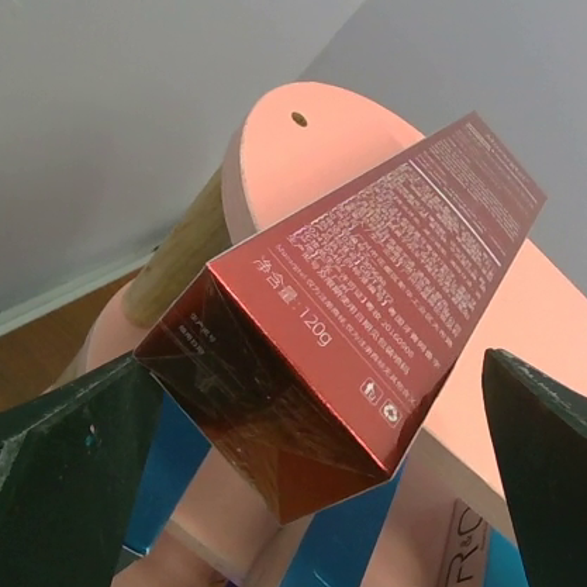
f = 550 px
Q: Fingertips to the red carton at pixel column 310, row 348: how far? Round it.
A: 3 cm
